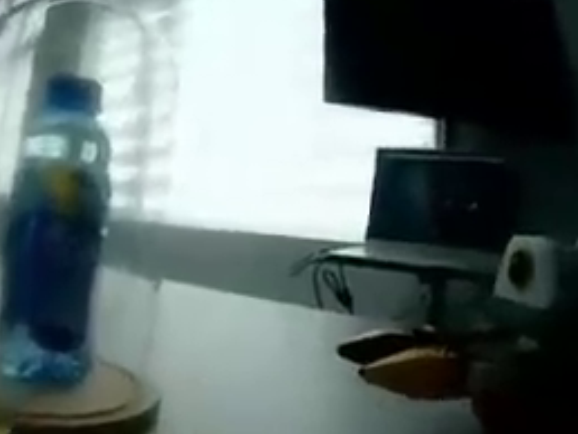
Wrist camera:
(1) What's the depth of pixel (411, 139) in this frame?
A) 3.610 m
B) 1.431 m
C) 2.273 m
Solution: B) 1.431 m
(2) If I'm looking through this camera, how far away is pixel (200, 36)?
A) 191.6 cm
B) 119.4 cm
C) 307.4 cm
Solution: A) 191.6 cm
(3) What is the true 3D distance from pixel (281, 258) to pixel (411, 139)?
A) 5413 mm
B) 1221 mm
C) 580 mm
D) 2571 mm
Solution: C) 580 mm
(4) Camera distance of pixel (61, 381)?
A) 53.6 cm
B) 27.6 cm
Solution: B) 27.6 cm
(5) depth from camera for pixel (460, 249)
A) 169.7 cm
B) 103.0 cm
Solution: B) 103.0 cm
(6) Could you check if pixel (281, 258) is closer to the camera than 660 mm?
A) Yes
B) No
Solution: B) No
